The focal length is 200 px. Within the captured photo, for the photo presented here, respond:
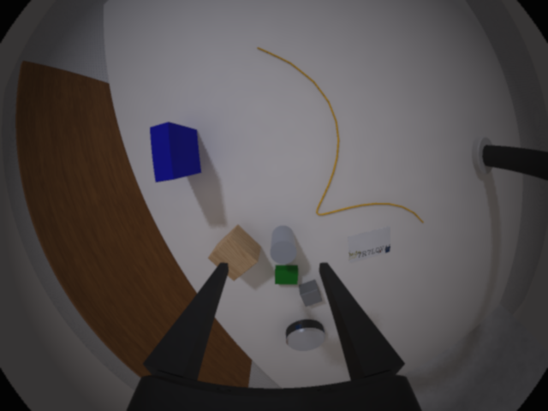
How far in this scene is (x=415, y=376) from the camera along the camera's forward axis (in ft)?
1.405

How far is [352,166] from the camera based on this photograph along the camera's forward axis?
292 mm

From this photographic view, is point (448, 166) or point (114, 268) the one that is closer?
point (448, 166)

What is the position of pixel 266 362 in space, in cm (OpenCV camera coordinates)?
(-2.0, 42.6, 41.9)

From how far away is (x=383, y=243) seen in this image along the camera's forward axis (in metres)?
0.322

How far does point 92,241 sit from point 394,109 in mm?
770

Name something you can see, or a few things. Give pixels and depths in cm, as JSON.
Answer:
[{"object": "block", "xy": [286, 274], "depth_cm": 32.0}, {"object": "cylinder", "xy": [282, 245], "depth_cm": 26.2}, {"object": "can", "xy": [305, 335], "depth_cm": 33.9}, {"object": "box", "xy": [174, 151], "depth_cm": 21.5}, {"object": "cube", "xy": [236, 252], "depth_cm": 27.3}]

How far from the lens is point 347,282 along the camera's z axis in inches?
13.56

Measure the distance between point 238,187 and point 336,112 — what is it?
195 mm

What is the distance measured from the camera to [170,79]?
262 mm

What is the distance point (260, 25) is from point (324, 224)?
0.361 m

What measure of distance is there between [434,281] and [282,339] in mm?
396

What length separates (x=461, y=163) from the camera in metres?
0.277

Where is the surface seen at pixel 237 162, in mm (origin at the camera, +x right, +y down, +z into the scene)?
(-56, -67, 296)

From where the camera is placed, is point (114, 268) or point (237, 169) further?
point (114, 268)

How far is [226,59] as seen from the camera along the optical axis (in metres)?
0.254

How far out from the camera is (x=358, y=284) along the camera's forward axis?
13.59 inches

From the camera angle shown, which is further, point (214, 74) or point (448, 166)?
point (448, 166)
